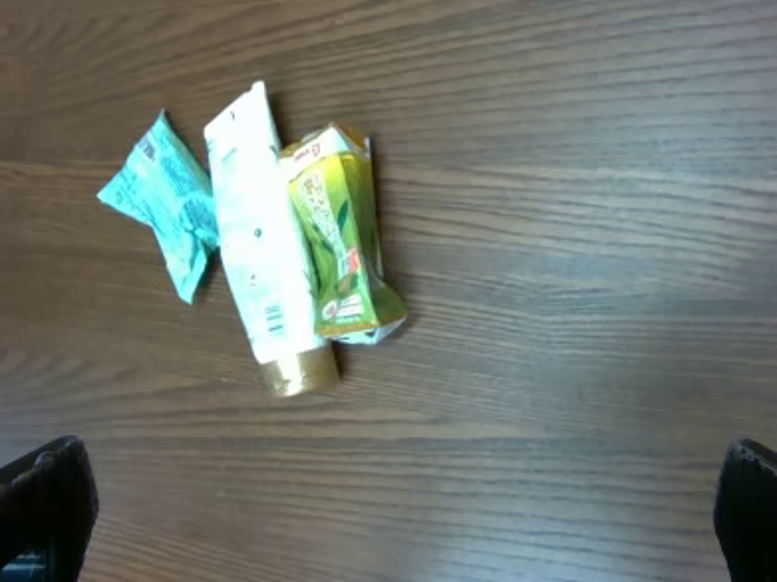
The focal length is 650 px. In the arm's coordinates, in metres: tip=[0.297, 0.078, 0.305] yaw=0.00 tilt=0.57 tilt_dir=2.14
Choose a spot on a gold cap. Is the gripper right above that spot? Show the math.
Gold cap: pixel (299, 372)
Spot straight below the gripper: (571, 317)
Offset right in the image ~ -0.165 m
Offset up in the image ~ -0.038 m
Image right, in the arm's axes = (cos(yaw), sin(yaw)) = (cos(0.00), sin(0.00)) = (1.000, 0.000)
Image up, in the arm's axes = (-sin(yaw), cos(yaw)) = (0.000, 1.000)
Move = offset right * image right + offset up * image up = -0.165 * (1.000, 0.000) + (-0.038) * (0.000, 1.000) = (-0.165, -0.038) m
Goal = tip + move = (0.297, 0.078) + (-0.165, -0.038) = (0.132, 0.040) m
Distance to move = sqrt((-0.165)**2 + (-0.038)**2) = 0.169 m
Lined up (within 0.02 m)? 0.169 >= 0.02, so no
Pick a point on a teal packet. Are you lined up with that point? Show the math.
Teal packet: pixel (157, 191)
Spot straight below the gripper: (571, 317)
Offset right in the image ~ -0.293 m
Offset up in the image ~ 0.084 m
Image right, in the arm's axes = (cos(yaw), sin(yaw)) = (cos(0.00), sin(0.00)) = (1.000, 0.000)
Image up, in the arm's axes = (-sin(yaw), cos(yaw)) = (0.000, 1.000)
Move = offset right * image right + offset up * image up = -0.293 * (1.000, 0.000) + 0.084 * (0.000, 1.000) = (-0.293, 0.084) m
Goal = tip + move = (0.297, 0.078) + (-0.293, 0.084) = (0.004, 0.162) m
Distance to move = sqrt((-0.293)**2 + 0.084**2) = 0.305 m
Lined up (within 0.02 m)? 0.305 >= 0.02, so no
